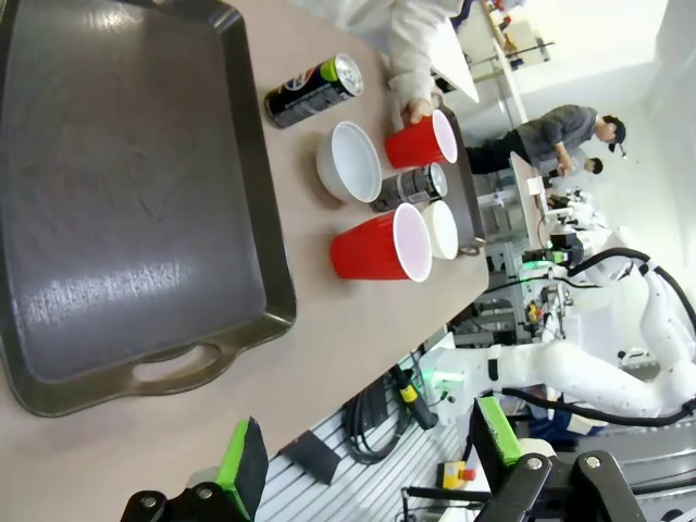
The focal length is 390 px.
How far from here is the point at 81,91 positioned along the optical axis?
274 millimetres

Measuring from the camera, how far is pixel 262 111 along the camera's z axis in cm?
44.5

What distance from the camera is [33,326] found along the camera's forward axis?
0.227 meters

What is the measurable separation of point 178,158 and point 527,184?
216.1cm

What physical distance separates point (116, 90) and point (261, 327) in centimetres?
28.0

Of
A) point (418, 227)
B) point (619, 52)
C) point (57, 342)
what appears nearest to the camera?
point (57, 342)

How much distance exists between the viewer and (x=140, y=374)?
302 mm

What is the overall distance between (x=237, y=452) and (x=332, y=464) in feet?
2.045

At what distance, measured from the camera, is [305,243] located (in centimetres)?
50.8

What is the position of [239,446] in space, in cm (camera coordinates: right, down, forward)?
(-3.2, 5.7, 11.5)

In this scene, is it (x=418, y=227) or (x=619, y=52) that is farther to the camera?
(x=619, y=52)

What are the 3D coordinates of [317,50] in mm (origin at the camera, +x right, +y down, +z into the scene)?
(-36, -349, 563)

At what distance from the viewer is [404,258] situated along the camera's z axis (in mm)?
478

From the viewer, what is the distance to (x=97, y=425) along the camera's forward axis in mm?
265

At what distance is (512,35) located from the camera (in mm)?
3822

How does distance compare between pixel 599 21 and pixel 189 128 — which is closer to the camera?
pixel 189 128

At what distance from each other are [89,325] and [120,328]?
1.16 inches
